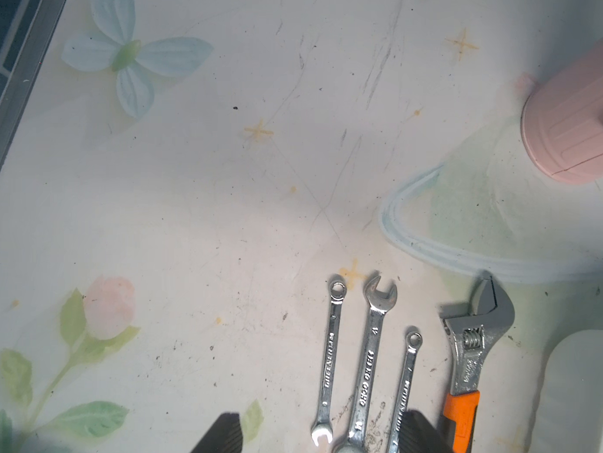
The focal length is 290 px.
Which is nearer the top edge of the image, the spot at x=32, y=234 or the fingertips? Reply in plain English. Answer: The spot at x=32, y=234 is closer to the top edge than the fingertips.
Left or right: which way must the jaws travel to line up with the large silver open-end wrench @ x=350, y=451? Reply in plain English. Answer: Measured against the claw, the large silver open-end wrench @ x=350, y=451 lies right.
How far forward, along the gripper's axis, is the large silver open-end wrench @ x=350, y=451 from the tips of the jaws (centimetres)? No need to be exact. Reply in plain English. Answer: The approach-axis offset between the TCP and the large silver open-end wrench @ x=350, y=451 is 7 cm.
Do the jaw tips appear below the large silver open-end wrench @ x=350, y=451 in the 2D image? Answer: No.
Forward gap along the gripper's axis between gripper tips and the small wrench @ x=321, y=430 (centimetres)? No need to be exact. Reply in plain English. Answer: The gripper's remaining advance to be level with the small wrench @ x=321, y=430 is 8 cm.
